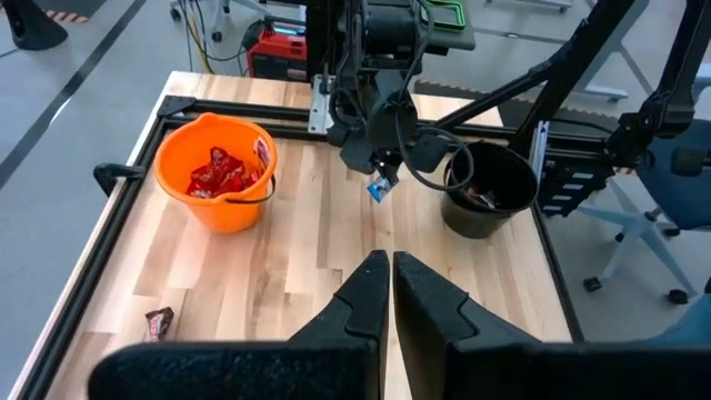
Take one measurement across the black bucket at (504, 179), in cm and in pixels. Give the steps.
Physical span: about 16.5 cm
Edges: (470, 236), (511, 150)
Span in pixels = sqrt((511 - 470)^2 + (236 - 150)^2) = 95 px
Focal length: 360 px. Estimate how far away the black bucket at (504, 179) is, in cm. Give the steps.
Depth = focal length * physical span / span in pixels = 360 * 16.5 / 95 = 62.5 cm
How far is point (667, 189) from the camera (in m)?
1.239
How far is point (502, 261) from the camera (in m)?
0.620
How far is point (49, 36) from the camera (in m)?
2.075
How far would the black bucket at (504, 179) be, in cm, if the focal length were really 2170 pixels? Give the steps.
Depth = focal length * physical span / span in pixels = 2170 * 16.5 / 95 = 376.9 cm
